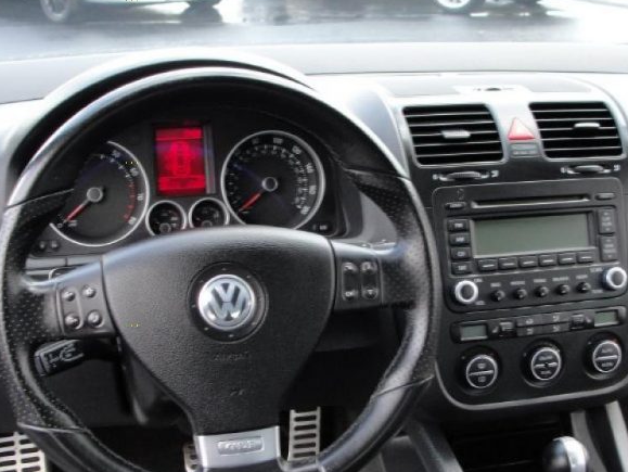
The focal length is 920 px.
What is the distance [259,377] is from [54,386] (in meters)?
0.57

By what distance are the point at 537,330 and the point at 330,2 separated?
962mm

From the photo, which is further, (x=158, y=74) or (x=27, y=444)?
(x=27, y=444)

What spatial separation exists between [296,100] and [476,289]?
627mm

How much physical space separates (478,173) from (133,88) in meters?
0.80

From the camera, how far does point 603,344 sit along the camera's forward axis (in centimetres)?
195

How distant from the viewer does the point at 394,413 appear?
1.46 m

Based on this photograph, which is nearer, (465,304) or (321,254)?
(321,254)

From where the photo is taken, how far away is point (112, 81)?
56.6 inches

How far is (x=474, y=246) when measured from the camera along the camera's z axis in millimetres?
1867

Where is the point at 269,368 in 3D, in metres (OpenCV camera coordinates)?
(-0.07, 0.21, 1.46)

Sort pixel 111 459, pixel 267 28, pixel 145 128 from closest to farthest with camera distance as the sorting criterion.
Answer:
pixel 111 459 < pixel 145 128 < pixel 267 28

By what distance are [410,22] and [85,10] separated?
32.2 inches

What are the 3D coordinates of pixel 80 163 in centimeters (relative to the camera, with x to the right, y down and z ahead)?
(-35, -11, 140)

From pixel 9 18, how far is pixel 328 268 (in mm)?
1009

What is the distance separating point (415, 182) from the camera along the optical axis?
186cm

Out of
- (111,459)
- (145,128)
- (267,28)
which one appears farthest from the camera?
(267,28)

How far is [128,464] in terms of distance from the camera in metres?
1.37

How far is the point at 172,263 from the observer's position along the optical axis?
4.65 feet

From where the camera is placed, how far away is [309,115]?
1.48m

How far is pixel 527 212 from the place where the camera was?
6.27 ft

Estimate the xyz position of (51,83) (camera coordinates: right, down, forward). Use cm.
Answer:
(-56, -32, 200)

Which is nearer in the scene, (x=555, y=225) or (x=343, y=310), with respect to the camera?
(x=343, y=310)
